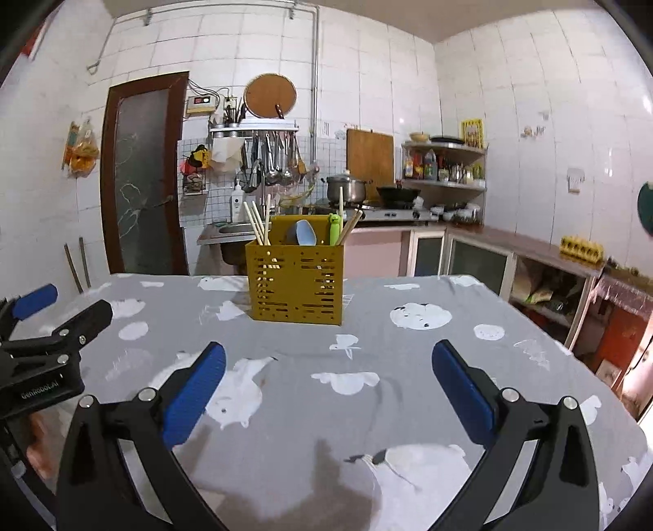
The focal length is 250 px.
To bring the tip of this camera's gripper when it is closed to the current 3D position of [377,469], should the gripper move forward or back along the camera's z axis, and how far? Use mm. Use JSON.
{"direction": "forward", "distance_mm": 29}

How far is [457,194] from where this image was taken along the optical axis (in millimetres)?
1983

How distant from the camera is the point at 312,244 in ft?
1.421

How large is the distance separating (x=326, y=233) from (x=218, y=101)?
152.0 cm

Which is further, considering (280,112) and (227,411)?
(280,112)

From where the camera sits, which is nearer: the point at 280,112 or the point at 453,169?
the point at 280,112

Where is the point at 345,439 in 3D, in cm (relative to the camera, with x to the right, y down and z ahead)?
(1.6, 15.7, 19.1)

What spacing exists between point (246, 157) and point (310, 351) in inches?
58.54

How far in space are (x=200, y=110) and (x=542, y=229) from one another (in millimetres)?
2501

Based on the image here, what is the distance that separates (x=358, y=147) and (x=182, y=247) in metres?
1.475

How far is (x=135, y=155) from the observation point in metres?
1.199

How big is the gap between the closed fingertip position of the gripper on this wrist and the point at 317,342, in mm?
229

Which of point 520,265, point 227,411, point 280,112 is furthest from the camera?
point 280,112

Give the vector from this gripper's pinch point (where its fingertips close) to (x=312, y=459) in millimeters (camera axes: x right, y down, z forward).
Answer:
(-14, 127, 40)

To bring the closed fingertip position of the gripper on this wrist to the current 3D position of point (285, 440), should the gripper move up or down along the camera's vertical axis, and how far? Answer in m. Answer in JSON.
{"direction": "down", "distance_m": 0.121}

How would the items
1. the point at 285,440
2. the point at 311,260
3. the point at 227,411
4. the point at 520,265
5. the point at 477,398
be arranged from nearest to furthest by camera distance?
the point at 477,398
the point at 285,440
the point at 227,411
the point at 311,260
the point at 520,265

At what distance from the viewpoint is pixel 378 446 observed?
7.16 inches

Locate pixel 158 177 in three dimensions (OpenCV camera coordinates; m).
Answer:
(-1.129, -0.604, 1.319)

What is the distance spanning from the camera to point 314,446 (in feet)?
0.602

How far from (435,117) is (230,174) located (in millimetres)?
1962

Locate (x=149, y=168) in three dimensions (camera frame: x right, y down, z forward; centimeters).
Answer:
(-119.2, -66.7, 127.5)

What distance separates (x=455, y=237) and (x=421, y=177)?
0.692 meters

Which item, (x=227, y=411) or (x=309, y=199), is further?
(x=309, y=199)

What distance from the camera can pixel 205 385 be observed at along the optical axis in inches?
3.30

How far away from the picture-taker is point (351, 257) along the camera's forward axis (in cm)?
142.3

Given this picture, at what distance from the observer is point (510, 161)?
145.3 cm

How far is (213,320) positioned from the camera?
38.9 cm
